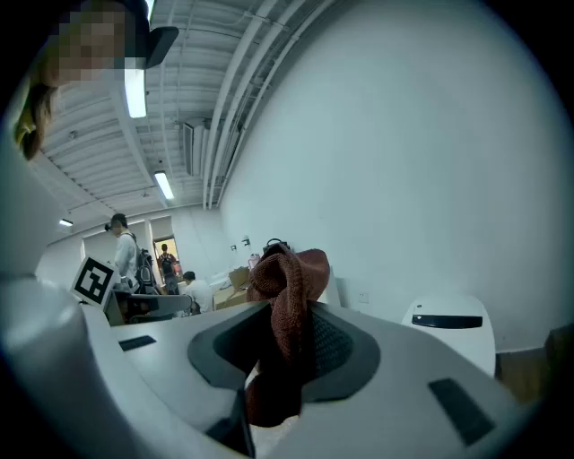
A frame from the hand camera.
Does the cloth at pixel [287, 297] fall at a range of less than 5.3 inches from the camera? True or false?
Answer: True
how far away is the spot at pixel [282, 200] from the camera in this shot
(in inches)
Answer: Approximately 52.5 inches.
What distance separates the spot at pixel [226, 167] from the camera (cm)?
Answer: 239.8 centimetres, roughly.
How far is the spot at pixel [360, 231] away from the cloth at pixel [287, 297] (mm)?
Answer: Estimated: 823 millimetres.
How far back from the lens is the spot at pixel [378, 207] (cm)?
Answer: Roughly 65.9 centimetres.
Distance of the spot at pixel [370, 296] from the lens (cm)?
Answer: Approximately 77.3 centimetres.
